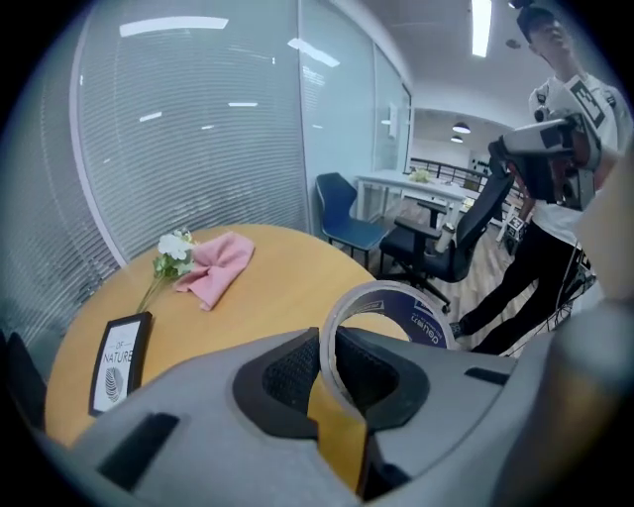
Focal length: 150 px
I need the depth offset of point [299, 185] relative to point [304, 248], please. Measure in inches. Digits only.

22.2

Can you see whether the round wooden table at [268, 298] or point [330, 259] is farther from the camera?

point [330, 259]

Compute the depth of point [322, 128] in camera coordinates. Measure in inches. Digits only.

33.3

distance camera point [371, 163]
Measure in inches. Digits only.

59.6

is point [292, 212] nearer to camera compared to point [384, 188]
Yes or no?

yes

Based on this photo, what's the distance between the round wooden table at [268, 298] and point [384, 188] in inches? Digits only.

92.2

